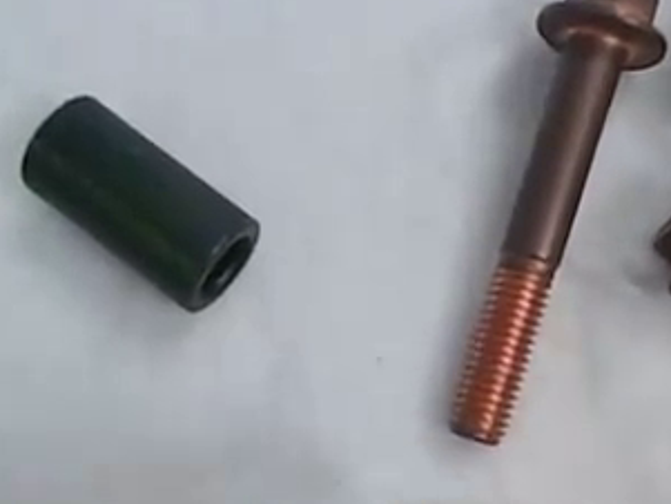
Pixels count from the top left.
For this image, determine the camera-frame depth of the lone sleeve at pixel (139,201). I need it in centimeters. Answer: 15.7 centimeters, roughly.
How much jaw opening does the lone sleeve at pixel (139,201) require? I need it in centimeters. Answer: Roughly 1.8 centimeters.
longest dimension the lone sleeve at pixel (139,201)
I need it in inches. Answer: 1.5 inches or so.
